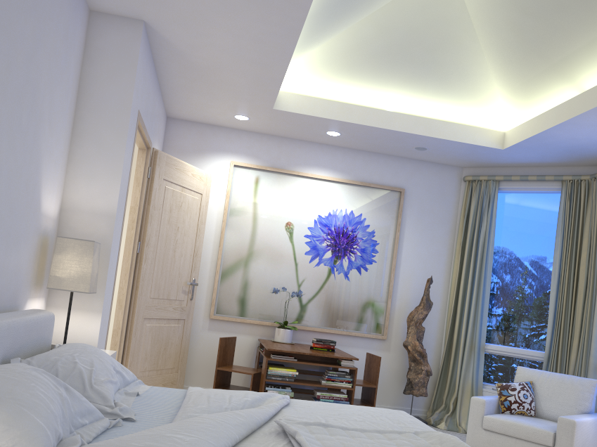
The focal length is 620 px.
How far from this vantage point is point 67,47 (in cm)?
329

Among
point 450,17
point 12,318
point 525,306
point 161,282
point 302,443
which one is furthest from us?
point 525,306

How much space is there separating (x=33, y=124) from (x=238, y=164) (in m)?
3.01

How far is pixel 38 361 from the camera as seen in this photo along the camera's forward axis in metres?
2.34

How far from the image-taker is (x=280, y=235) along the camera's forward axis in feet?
19.1

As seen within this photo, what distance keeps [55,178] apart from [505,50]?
10.8 ft

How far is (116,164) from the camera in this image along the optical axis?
11.9 ft

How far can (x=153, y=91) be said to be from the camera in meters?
4.58

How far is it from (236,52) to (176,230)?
1.75m

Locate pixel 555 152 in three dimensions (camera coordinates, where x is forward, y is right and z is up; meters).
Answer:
(5.21, 2.15, 0.59)

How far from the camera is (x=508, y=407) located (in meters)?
4.55

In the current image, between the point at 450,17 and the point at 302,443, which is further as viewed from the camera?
the point at 450,17

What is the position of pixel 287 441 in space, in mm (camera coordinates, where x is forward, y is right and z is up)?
(2080, -36, -743)

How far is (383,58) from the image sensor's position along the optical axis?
497cm

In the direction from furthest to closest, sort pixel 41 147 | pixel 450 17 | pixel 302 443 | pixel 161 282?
pixel 161 282 → pixel 450 17 → pixel 41 147 → pixel 302 443

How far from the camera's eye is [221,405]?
2.46 meters

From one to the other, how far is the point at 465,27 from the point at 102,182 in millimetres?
2885

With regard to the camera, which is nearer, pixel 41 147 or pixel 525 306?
pixel 41 147

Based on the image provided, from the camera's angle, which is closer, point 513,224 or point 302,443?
point 302,443

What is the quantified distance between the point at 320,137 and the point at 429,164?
1.16 metres

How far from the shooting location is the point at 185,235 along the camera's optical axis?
5.31 m

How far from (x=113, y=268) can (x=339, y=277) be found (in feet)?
8.56

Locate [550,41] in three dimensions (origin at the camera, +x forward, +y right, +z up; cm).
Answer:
(428, 170, 122)
